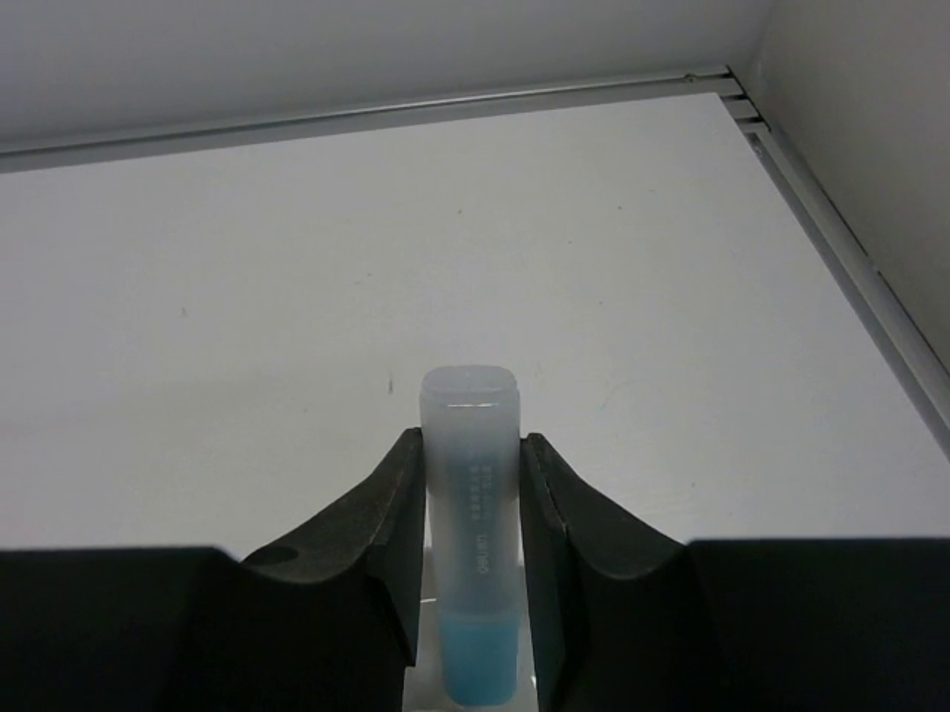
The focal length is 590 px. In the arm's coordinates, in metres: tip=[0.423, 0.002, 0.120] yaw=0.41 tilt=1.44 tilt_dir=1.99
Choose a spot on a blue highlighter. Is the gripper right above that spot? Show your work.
Blue highlighter: pixel (469, 404)
Going straight down, the gripper lands at: (474, 447)
Error right in the picture: about 0.000 m
Error up in the picture: about 0.001 m
Picture right, in the arm's axes = (cos(yaw), sin(yaw)) = (cos(0.41), sin(0.41)) = (0.917, 0.399)
Picture up, in the arm's axes = (-sin(yaw), cos(yaw)) = (-0.399, 0.917)
Move = error right * picture right + error up * picture up = 0.000 * (0.917, 0.399) + 0.001 * (-0.399, 0.917) = (0.000, 0.001) m
Goal = tip + move = (0.423, 0.002) + (0.000, 0.001) = (0.423, 0.003) m
Distance to move = sqrt(0.000^2 + 0.001^2) = 0.001 m
Lined up (within 0.02 m)? 0.001 < 0.02, so yes
